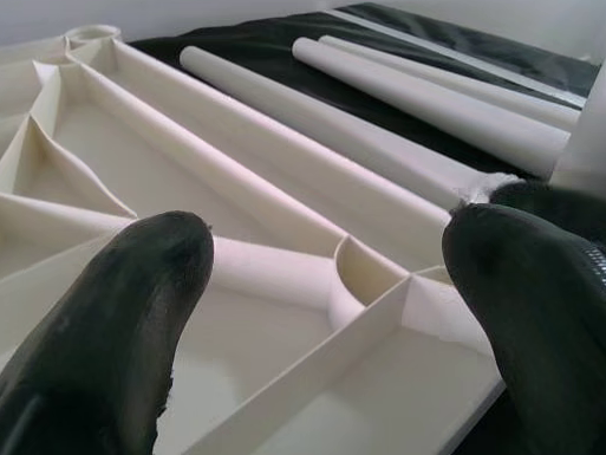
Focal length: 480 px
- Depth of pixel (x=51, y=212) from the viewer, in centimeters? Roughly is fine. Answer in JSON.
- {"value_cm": 23}
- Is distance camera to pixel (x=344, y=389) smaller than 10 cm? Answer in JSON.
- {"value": false}
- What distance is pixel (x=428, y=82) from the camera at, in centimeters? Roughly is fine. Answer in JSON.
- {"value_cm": 38}
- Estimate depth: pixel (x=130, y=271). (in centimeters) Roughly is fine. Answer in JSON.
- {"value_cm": 7}
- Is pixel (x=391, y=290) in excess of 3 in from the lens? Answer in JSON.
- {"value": true}
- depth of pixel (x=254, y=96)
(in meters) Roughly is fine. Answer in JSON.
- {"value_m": 0.36}
